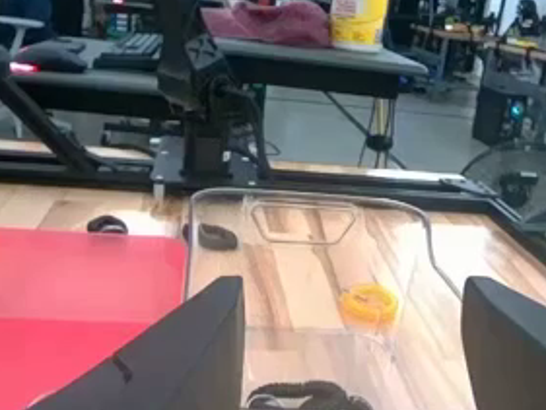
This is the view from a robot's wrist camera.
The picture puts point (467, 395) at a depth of 43.0 centimetres.
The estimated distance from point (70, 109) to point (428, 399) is 85.2 centimetres.
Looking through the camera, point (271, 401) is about 38.9 centimetres away.
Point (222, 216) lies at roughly 70.6 centimetres from the camera.
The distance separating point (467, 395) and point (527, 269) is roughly 26.7 centimetres.
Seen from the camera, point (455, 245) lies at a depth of 68.9 centimetres.
